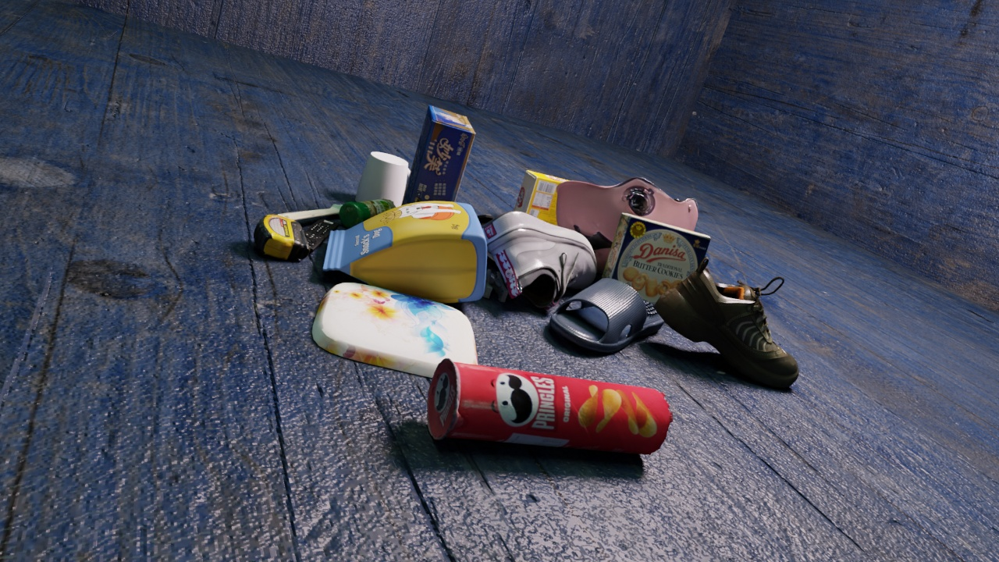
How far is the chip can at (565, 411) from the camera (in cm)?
68.4
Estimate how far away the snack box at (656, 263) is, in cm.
115.7
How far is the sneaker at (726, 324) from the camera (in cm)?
103.5
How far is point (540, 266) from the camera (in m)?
1.022
